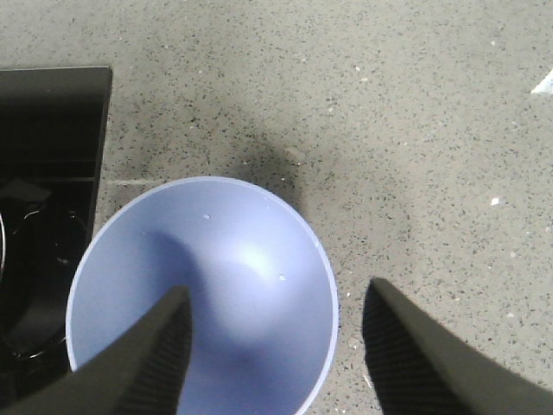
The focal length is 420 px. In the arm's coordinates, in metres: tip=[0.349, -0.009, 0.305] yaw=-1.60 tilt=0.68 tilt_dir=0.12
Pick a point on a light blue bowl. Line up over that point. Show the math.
Light blue bowl: at (219, 237)
Spot straight below the gripper: (310, 324)
Offset right in the image ≈ -0.063 m
Offset up in the image ≈ 0.061 m
Image right, in the arm's axes = (cos(yaw), sin(yaw)) = (cos(-1.60), sin(-1.60)) = (-0.029, -1.000)
Image up, in the arm's axes = (-sin(yaw), cos(yaw)) = (1.000, -0.029)
Move = offset right × image right + offset up × image up = -0.063 × (-0.029, -1.000) + 0.061 × (1.000, -0.029) = (0.063, 0.061) m
Goal = tip + move = (0.349, -0.009) + (0.063, 0.061) = (0.412, 0.052) m
Distance to move = √(0.063² + 0.061²) = 0.088 m
Lined up already (within 0.02 m)? 0.088 ≥ 0.02, so no
